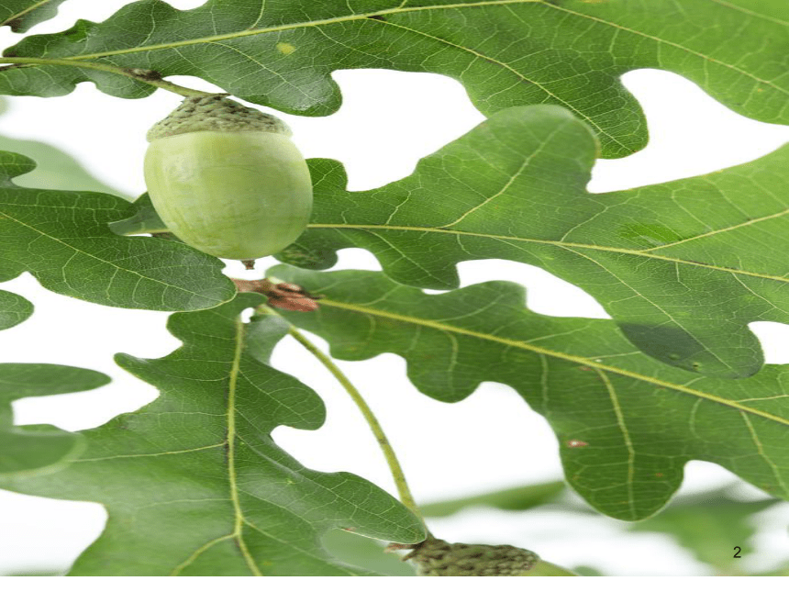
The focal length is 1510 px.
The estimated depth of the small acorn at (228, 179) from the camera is 0.158m.
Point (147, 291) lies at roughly 0.170m from the camera.
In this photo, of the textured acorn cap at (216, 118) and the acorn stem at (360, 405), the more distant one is the acorn stem.
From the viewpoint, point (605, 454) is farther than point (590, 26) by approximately 0.045m.
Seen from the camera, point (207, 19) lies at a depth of 0.163m.
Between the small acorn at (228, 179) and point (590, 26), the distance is 0.040m.
